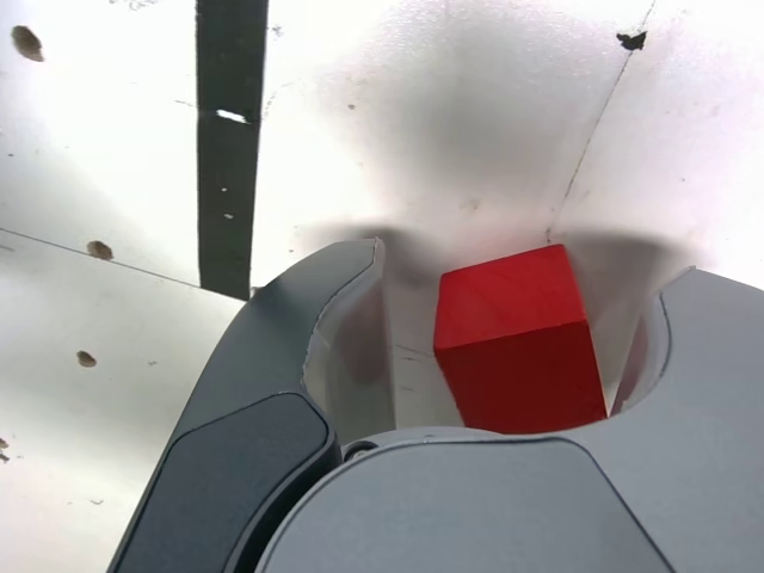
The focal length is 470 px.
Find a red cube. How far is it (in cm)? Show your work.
Pixel: (513, 339)
Opposite edges: (440, 366), (589, 329)
Span in pixels = sqrt((589 - 440)^2 + (366 - 329)^2) = 154 px
True span ≈ 4.0 cm
Distance = focal length * true span / span in pixels = 470 * 4.0 / 154 = 12.2 cm
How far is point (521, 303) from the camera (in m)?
0.129
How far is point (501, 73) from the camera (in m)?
0.121
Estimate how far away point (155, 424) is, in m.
0.234
